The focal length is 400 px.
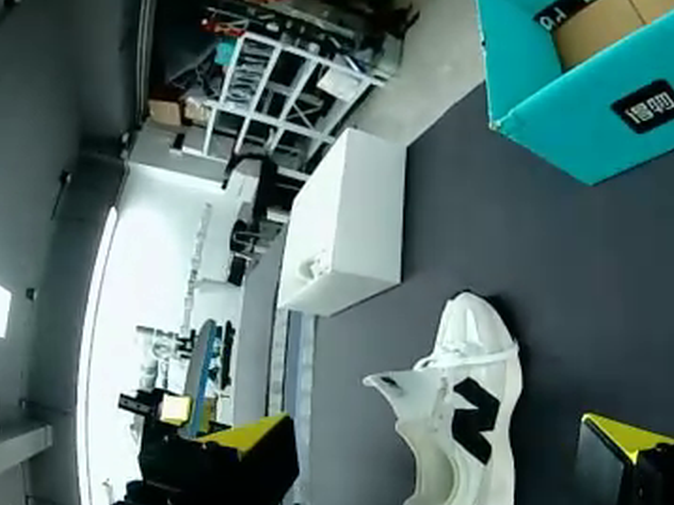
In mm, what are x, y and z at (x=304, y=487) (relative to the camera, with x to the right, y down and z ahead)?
(-135, 685, 1033)

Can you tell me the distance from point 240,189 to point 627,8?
150.81 inches

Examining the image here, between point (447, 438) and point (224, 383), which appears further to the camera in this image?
point (224, 383)

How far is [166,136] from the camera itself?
474.1 cm

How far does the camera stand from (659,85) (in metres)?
0.21

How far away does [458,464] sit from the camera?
0.36m

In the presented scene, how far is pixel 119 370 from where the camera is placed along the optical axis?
3867mm

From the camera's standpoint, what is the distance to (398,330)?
69.8 centimetres

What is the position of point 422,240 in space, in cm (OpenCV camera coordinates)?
(15.0, -2.2, 68.4)

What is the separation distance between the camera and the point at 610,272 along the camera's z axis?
0.32 metres

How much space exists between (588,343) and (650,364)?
0.251 feet

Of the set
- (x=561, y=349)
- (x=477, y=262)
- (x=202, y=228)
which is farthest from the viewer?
(x=202, y=228)

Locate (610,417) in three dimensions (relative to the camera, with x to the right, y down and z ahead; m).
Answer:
(0.252, 0.158, 0.284)

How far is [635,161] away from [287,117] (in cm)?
445.3

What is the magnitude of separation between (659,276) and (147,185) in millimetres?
5116

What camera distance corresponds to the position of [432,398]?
0.40 metres

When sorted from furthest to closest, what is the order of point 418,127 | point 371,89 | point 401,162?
point 371,89, point 418,127, point 401,162

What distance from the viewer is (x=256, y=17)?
2.88 m

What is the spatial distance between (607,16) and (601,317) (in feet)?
1.30

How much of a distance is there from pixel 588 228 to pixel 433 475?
0.33 m

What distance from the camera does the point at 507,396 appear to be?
1.303 ft

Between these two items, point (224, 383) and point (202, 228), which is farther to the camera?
point (202, 228)

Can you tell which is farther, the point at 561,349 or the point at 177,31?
the point at 177,31
